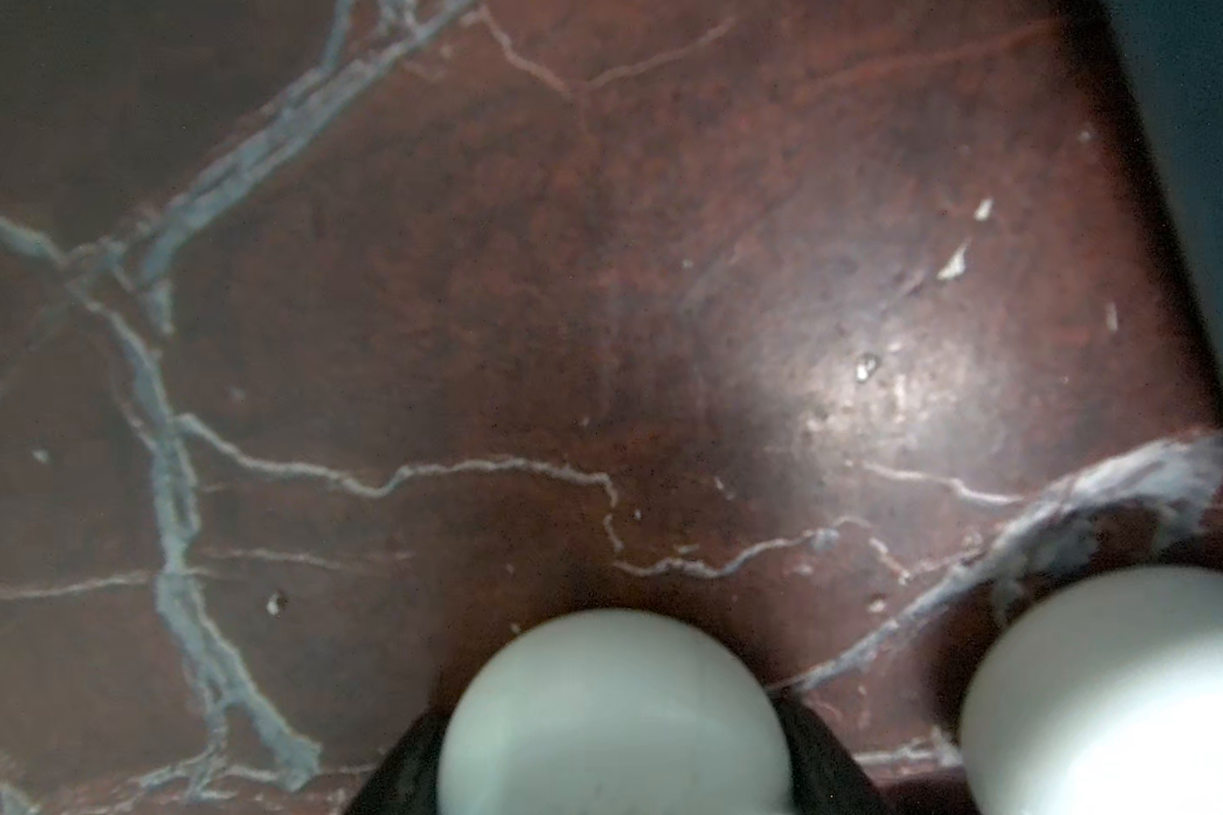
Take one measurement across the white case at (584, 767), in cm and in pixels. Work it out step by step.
Actual size ≈ 4.8 cm
Edge pixels: (439, 767), (790, 767)
Size in pixels = 790 - 439 = 351 px
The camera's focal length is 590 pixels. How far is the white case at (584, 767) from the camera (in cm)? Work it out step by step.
Distance from the camera = focal length · actual size / size in pixels = 590 · 4.8 / 351 = 8.1 cm
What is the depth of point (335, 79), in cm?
6.6
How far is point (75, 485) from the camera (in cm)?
8.2
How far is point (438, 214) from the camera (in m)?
0.071
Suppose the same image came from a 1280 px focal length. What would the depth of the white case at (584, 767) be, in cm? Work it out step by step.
Distance from the camera = focal length · actual size / size in pixels = 1280 · 4.8 / 351 = 17.5 cm
